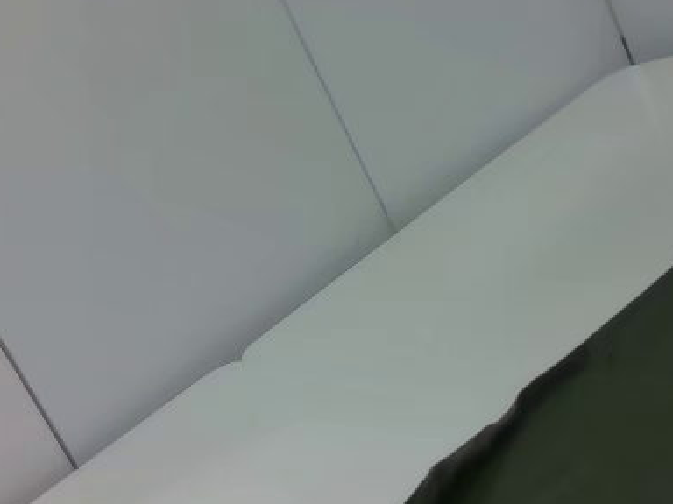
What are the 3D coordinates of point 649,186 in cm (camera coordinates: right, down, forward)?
(24.3, -5.1, 83.3)

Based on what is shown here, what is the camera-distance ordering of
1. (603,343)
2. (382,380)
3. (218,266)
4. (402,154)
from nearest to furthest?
(603,343) → (382,380) → (218,266) → (402,154)

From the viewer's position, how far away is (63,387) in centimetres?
87.0

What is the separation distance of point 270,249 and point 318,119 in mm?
137

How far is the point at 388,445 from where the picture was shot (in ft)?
2.083

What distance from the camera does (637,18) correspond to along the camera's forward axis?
1187mm

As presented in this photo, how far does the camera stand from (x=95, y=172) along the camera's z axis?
89.0cm

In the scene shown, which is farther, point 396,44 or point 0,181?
point 396,44

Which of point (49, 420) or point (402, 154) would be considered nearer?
point (49, 420)

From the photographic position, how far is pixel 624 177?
876 millimetres

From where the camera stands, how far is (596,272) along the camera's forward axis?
728 millimetres

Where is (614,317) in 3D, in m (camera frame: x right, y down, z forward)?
(0.165, 0.039, 0.640)

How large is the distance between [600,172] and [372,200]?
0.787 ft

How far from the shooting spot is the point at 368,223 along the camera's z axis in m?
1.061

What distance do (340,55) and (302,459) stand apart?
0.490m

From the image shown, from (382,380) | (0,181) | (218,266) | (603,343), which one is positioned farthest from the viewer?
(218,266)

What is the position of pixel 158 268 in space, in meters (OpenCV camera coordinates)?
(-0.155, 0.015, 0.923)

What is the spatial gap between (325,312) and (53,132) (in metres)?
0.274

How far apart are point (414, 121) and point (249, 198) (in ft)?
0.700

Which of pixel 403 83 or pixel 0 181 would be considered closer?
pixel 0 181

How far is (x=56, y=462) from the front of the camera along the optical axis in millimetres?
864

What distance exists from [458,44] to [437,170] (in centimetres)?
13.6

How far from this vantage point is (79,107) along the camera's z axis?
88.2cm
